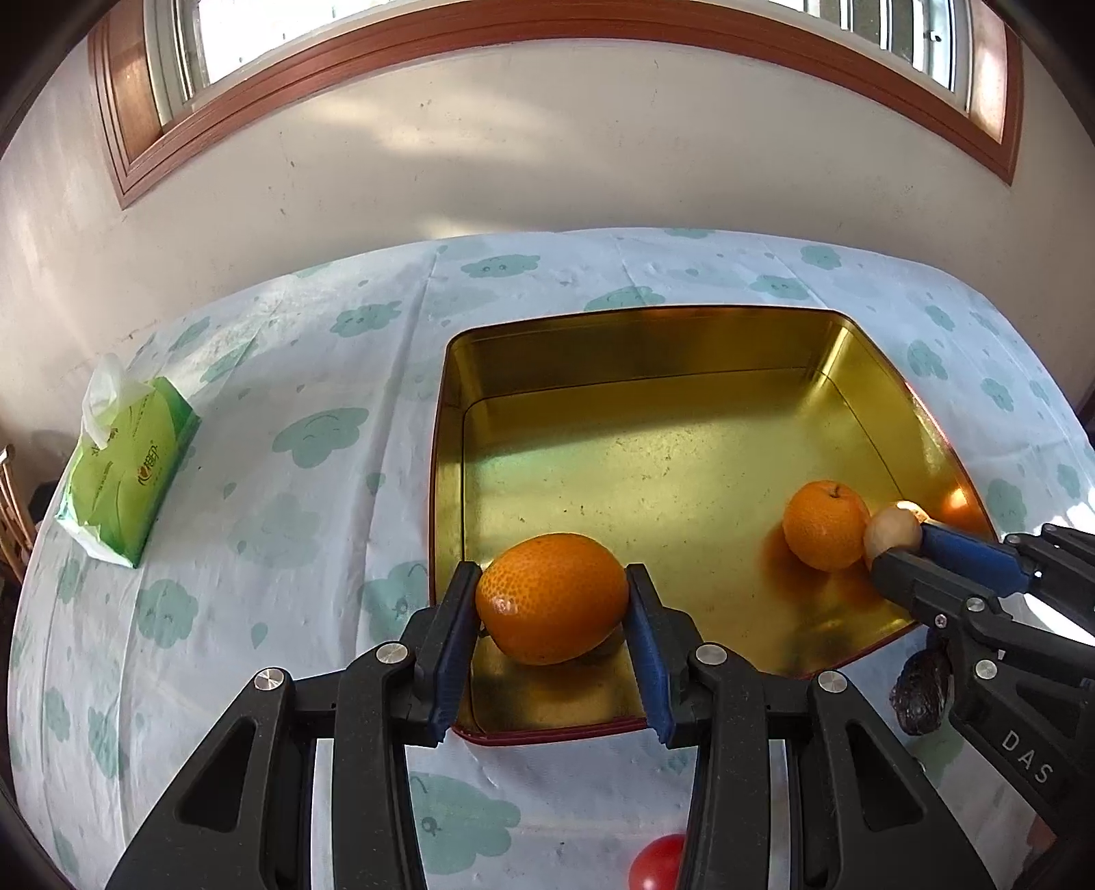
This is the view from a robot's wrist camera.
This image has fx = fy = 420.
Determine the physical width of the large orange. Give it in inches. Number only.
1.6
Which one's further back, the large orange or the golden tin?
golden tin
